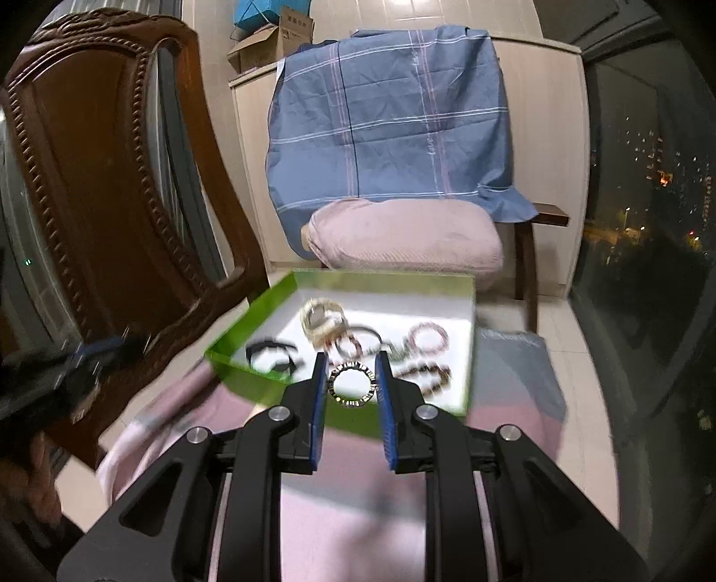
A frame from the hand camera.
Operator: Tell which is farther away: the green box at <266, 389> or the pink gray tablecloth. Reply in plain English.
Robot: The green box is deeper.
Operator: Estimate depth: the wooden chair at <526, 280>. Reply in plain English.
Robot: It's about 792 millimetres away.
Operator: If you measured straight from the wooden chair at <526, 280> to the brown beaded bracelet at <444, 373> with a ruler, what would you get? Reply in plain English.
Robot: Straight line: 711 millimetres.
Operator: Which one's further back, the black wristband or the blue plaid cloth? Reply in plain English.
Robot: The blue plaid cloth is the farther one.
